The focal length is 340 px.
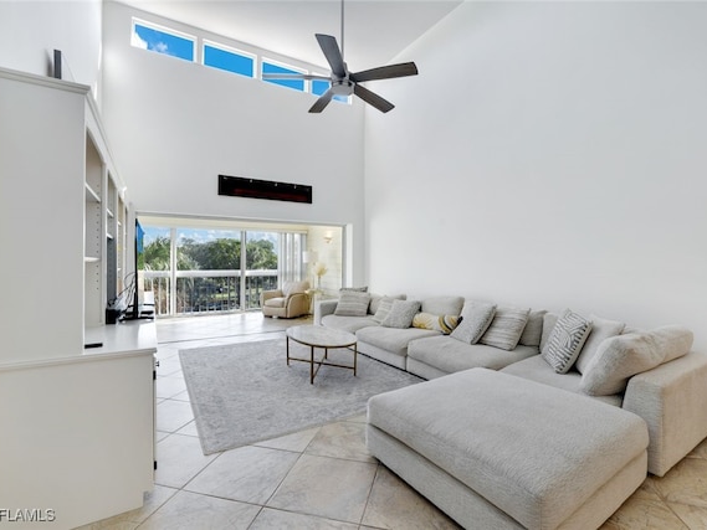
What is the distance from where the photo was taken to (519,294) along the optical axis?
395 centimetres

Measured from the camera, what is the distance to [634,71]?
297cm

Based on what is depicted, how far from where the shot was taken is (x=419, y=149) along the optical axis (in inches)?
216

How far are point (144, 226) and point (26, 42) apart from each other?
6.13 meters

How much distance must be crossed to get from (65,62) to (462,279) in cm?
447

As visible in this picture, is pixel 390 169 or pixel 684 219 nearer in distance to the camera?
pixel 684 219

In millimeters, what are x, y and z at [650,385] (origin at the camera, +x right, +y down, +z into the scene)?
(1726, 699, 1922)

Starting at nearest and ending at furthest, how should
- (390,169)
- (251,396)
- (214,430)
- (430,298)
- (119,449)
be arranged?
(119,449) < (214,430) < (251,396) < (430,298) < (390,169)

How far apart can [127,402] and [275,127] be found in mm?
5322

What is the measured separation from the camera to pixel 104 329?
2416 millimetres

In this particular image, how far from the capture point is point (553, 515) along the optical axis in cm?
126

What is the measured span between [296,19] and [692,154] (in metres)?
5.18

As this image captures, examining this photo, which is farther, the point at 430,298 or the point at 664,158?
the point at 430,298

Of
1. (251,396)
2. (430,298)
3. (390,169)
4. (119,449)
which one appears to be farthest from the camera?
(390,169)

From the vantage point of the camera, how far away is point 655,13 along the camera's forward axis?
284cm

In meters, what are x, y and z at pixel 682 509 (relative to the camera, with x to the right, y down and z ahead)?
(1.70, 1.26, 1.70)

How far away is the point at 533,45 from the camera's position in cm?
382

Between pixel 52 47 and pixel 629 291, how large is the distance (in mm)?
4811

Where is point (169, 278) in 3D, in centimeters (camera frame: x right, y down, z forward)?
(-405, 30, 775)

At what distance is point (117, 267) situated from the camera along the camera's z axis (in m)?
3.48

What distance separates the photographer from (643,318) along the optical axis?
9.51ft

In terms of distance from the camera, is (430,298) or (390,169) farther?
(390,169)

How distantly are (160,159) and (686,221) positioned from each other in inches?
246
